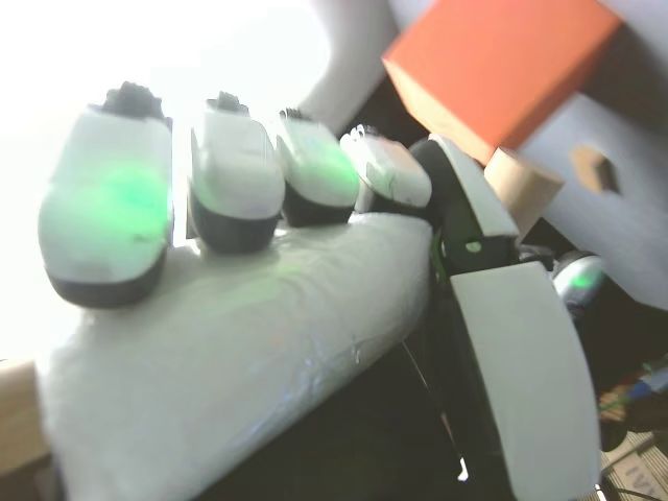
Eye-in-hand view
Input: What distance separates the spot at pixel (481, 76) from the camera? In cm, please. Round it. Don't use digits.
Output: nineteen centimetres
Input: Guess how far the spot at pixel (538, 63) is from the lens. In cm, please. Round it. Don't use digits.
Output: eighteen centimetres
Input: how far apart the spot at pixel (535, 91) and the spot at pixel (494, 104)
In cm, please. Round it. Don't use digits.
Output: two centimetres
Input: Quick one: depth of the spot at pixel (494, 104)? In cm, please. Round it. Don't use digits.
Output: nineteen centimetres
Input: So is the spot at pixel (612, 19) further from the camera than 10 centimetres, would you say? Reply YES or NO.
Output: YES
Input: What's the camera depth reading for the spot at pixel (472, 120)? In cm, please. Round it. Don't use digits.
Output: nineteen centimetres
